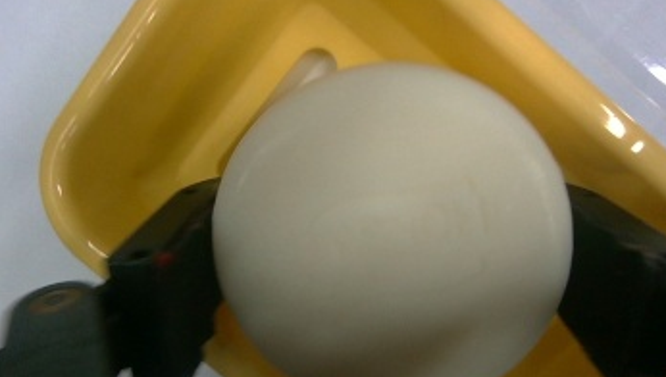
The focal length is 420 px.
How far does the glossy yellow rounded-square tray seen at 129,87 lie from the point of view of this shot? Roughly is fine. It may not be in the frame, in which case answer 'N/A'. approx. 3 inches
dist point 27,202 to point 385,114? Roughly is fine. approx. 5 inches
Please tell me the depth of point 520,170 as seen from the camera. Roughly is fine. approx. 3 inches
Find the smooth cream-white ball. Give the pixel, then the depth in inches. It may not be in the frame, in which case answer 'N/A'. 391,237, 3 inches
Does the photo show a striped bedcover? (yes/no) no
